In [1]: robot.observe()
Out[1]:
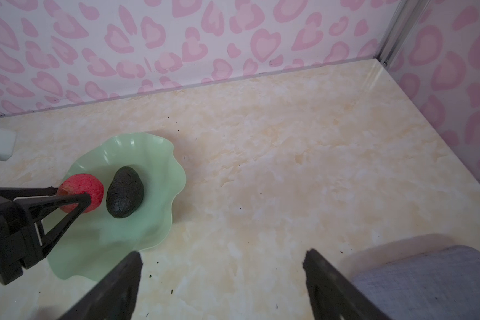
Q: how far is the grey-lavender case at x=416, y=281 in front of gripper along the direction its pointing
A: Approx. 5.7 centimetres
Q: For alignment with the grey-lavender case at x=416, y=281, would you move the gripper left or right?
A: Right
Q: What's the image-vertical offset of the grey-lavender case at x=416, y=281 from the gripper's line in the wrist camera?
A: Down 11.7 centimetres
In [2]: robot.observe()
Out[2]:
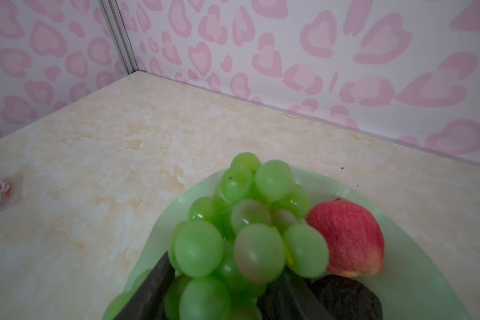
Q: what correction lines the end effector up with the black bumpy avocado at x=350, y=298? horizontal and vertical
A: Right 9.4 centimetres / down 5.8 centimetres
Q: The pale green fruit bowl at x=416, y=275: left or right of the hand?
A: Right
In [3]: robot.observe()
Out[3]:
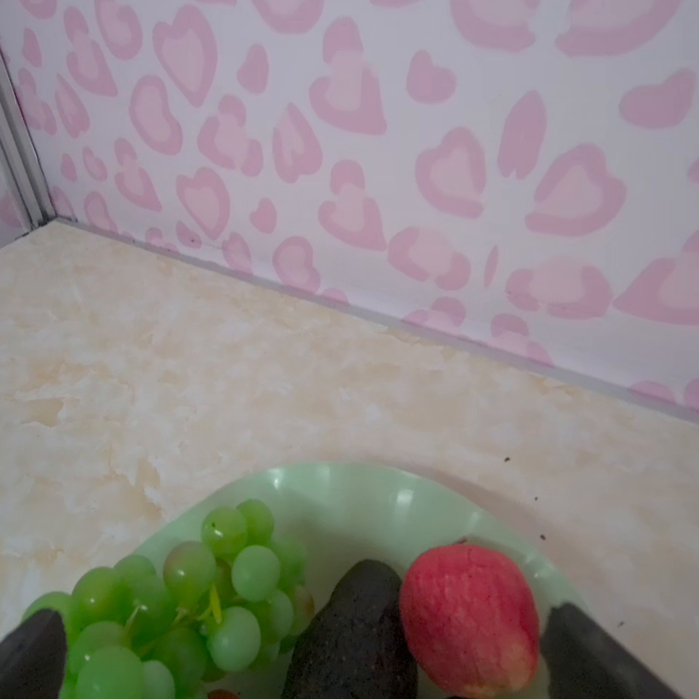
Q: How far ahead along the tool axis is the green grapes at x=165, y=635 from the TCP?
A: Approx. 4.7 centimetres
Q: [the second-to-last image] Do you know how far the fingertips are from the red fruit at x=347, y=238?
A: Approx. 10.5 centimetres
